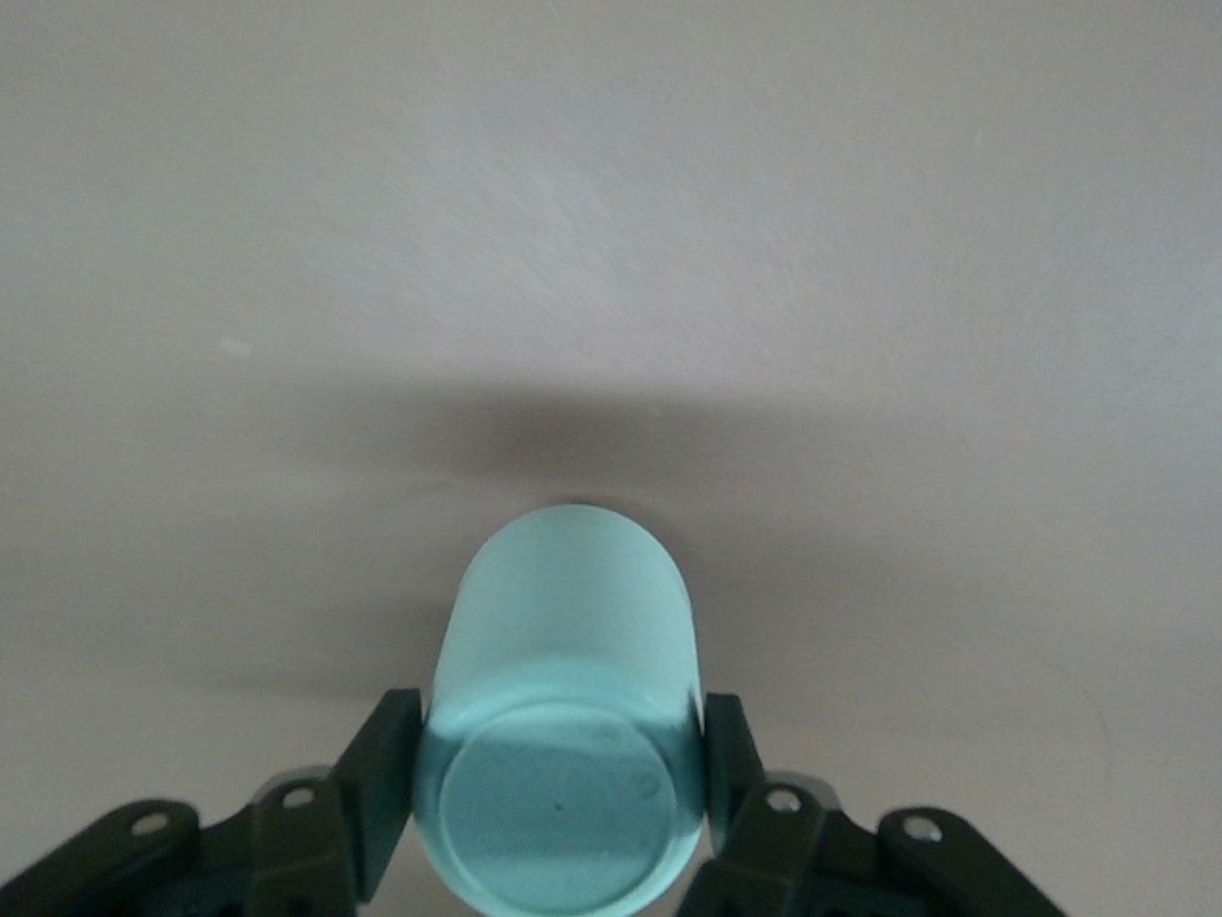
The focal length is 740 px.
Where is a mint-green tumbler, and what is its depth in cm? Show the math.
Position in the image: (562, 763)
Edges: (430, 710), (699, 710)
Size in pixels = 699 − 430 = 269 px
True size ≈ 4.9 cm
Depth = focal length × true size ÷ size in pixels = 740 × 4.9 ÷ 269 = 13.5 cm
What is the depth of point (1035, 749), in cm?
27.9
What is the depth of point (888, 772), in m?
0.278
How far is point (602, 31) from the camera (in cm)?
23.2
